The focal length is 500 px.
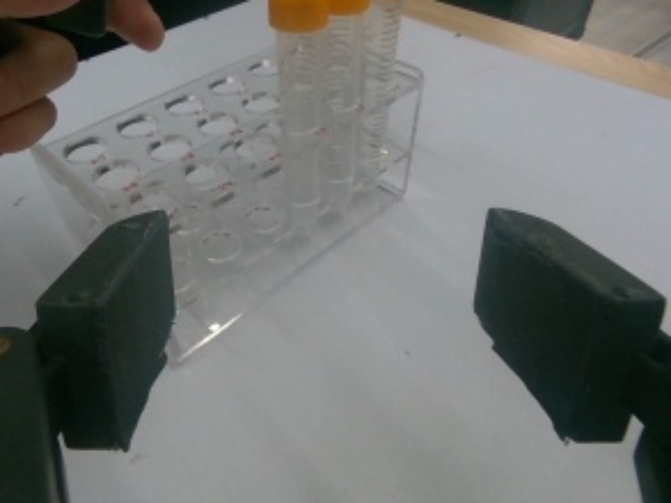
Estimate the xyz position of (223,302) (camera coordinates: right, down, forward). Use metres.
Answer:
(-0.049, 0.023, 0.215)

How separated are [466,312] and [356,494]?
0.094 m

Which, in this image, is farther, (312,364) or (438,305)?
(438,305)

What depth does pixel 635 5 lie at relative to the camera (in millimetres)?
2330

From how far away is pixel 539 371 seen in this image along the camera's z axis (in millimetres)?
88

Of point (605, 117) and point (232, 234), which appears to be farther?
point (605, 117)

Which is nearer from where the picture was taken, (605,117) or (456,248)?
(456,248)

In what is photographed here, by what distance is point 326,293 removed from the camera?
23.2cm

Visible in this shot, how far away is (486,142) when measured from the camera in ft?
1.054

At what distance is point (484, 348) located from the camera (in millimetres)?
214

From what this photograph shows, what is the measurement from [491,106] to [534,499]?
260 millimetres

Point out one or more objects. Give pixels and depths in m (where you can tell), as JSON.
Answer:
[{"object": "clear rack", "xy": [184, 147]}, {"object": "tubes", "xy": [333, 88], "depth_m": 0.206}]

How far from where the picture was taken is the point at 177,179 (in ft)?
0.592

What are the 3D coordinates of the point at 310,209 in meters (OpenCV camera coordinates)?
(-0.012, -0.019, 0.229)

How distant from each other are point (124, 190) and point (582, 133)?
283mm

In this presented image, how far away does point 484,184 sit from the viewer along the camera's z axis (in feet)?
0.957

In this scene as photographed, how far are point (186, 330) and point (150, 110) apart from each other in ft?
0.323

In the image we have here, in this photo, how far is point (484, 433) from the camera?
0.618 ft
